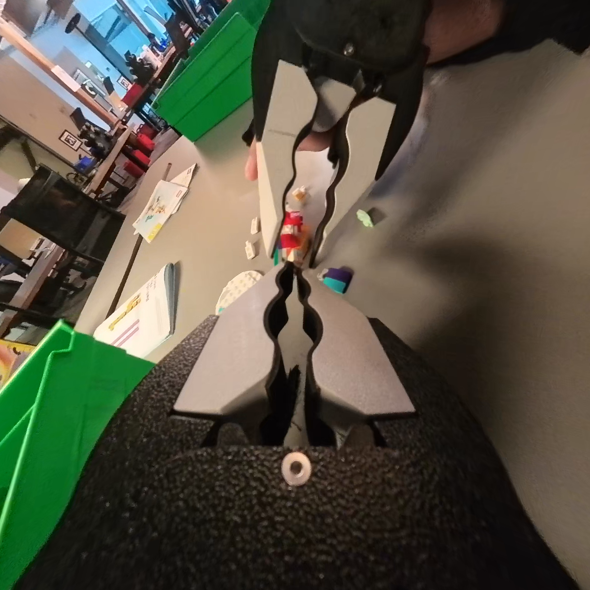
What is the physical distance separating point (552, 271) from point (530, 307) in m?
0.021

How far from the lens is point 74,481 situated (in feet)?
0.417

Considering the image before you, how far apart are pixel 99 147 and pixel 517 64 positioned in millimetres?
3785

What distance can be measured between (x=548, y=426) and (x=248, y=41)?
603 mm

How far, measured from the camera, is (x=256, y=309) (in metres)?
0.100

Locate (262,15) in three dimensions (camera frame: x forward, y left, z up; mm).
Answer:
(541, 71, 605)

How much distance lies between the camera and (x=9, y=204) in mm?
1449

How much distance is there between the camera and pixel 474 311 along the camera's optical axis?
5.15 inches

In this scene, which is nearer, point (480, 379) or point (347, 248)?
point (480, 379)

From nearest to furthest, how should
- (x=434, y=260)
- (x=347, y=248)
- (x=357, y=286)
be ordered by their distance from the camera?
(x=434, y=260) < (x=357, y=286) < (x=347, y=248)

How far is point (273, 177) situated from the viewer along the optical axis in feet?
0.466

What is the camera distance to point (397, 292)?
6.23 inches

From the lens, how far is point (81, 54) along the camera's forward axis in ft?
15.908

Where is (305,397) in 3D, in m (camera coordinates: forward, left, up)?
(0.162, -0.006, -0.066)

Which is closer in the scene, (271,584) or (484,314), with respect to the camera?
(271,584)

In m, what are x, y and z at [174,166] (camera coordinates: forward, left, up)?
(0.619, 0.299, 0.319)

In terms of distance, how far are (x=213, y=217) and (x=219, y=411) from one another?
346 millimetres

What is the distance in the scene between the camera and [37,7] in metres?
4.456

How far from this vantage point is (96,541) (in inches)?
1.59

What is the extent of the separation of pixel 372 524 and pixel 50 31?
27.047ft

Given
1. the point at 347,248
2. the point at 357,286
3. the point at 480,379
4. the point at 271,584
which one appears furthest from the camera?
the point at 347,248

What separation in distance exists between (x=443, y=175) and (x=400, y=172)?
34 mm
